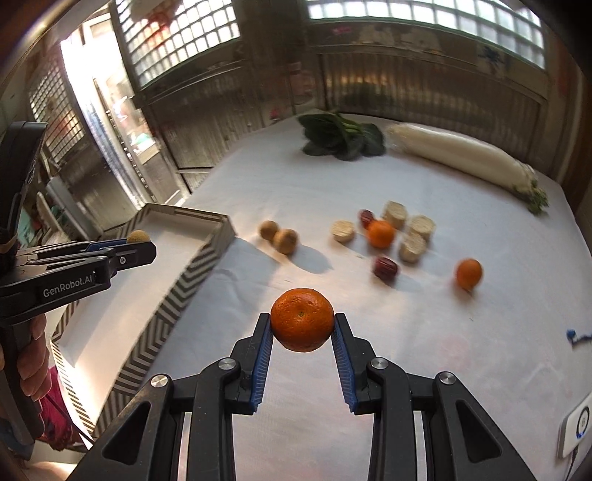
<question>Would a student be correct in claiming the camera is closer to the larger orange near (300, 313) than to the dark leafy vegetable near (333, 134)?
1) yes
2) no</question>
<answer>1) yes</answer>
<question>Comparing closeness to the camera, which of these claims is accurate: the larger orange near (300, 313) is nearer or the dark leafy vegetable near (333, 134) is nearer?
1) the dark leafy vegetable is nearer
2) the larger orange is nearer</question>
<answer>2) the larger orange is nearer</answer>
